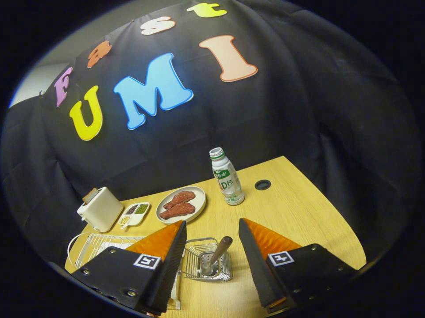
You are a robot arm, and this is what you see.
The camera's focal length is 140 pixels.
<question>Who's closer to the camera, the white toaster near (101, 210) or the wooden table near (301, 216)?
a: the white toaster b: the wooden table</question>
<answer>b: the wooden table</answer>
<question>The upright drink bottle near (227, 176) or the spot at pixel (278, 70): which one is nearer the camera?
a: the upright drink bottle near (227, 176) b: the spot at pixel (278, 70)</question>
<answer>a: the upright drink bottle near (227, 176)</answer>
<question>Which object lies further away from the lens, the spot at pixel (156, 241) or the spot at pixel (105, 229)?
a: the spot at pixel (105, 229) b: the spot at pixel (156, 241)</question>
<answer>a: the spot at pixel (105, 229)</answer>
<question>distance from camera to the spot at pixel (233, 107)?
a: 31.7 cm b: 19.1 cm c: 87.8 cm d: 52.8 cm</question>
<answer>d: 52.8 cm</answer>
